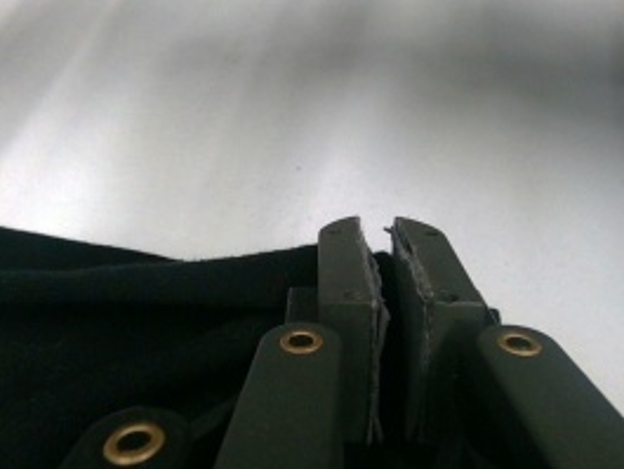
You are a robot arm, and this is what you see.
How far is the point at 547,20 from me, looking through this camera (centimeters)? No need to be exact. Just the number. 22
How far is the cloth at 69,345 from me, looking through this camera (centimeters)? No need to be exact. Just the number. 13
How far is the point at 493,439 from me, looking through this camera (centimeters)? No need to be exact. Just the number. 6
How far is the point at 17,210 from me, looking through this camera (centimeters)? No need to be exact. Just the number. 18
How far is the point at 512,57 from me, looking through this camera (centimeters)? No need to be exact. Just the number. 21
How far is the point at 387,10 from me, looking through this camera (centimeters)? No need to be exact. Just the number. 22
